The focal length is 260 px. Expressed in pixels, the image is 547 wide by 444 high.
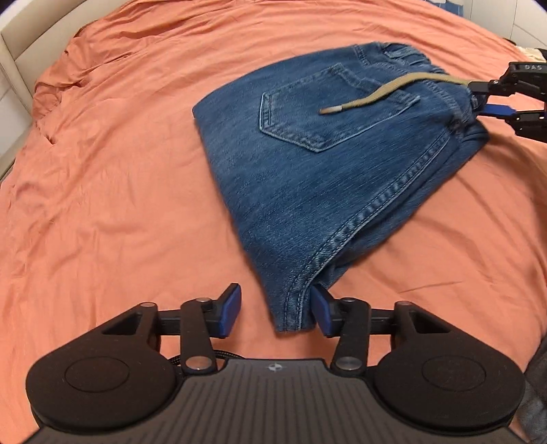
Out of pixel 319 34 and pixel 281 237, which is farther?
pixel 319 34

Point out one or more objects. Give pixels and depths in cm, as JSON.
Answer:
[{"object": "orange bed sheet", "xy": [103, 170], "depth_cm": 30.7}, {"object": "tan drawstring", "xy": [383, 92], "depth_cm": 20.7}]

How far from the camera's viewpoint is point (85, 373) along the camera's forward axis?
46 mm

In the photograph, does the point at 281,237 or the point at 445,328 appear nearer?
the point at 445,328

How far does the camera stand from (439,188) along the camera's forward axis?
0.657ft

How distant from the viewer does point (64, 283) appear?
8.75 inches

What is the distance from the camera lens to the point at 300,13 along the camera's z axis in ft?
1.646

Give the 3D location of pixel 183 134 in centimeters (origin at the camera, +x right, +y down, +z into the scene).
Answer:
(-11.7, -12.7, 30.7)

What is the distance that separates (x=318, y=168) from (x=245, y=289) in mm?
107

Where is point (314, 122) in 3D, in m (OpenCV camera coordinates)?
(0.039, -0.097, 0.214)

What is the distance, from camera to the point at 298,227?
0.551 feet

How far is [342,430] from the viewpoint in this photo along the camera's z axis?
0.038m

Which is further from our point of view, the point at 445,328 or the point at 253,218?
the point at 253,218

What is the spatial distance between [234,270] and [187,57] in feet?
1.646

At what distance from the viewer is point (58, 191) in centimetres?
30.5

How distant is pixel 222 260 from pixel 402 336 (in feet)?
0.518

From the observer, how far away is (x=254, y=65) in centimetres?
36.6

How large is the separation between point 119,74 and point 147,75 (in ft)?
0.508
